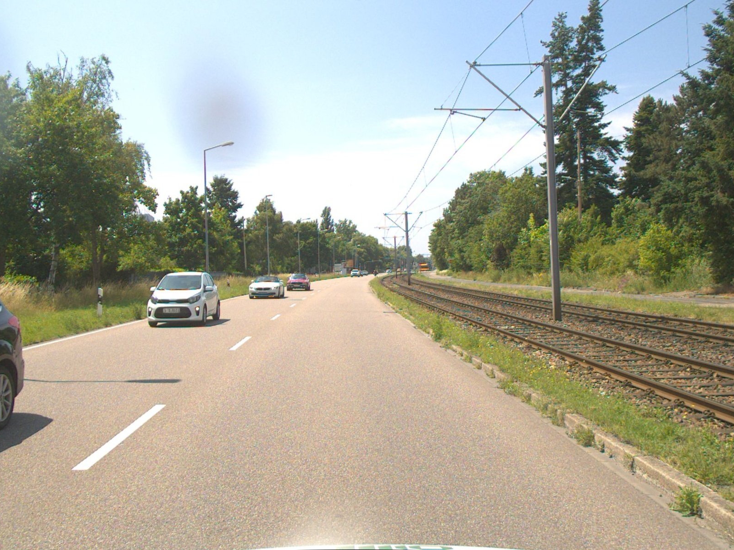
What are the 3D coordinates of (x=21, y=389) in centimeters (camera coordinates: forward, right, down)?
(756, -355, 113)

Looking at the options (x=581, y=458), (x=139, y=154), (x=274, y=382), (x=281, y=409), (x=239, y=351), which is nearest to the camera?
(x=581, y=458)

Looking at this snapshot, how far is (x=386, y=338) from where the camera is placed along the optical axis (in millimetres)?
16542

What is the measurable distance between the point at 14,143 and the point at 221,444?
29.0 m

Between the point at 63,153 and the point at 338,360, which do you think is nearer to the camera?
the point at 338,360

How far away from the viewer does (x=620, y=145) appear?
78.1m

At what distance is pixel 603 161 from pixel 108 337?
223 ft

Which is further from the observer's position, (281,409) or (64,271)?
(64,271)

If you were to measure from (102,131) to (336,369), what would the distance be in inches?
1275

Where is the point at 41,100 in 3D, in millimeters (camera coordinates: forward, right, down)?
(32706, -14467, -7402)

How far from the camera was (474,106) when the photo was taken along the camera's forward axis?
21.4 metres

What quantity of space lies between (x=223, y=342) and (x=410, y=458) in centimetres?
1006

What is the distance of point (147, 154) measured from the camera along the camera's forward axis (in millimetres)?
40715

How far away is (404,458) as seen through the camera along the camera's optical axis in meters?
6.07

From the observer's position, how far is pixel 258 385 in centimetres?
970

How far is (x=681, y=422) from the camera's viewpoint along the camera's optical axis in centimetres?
682

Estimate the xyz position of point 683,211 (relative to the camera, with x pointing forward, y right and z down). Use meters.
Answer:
(34.20, 14.53, -2.78)

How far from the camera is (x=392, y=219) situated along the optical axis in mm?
78352

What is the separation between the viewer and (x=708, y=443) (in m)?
5.89

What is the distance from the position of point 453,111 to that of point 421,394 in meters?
13.8

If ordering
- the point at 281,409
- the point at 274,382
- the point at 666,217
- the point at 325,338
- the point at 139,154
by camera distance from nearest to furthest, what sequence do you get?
1. the point at 281,409
2. the point at 274,382
3. the point at 325,338
4. the point at 666,217
5. the point at 139,154

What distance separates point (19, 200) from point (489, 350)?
27914mm

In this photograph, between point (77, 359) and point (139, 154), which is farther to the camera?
point (139, 154)
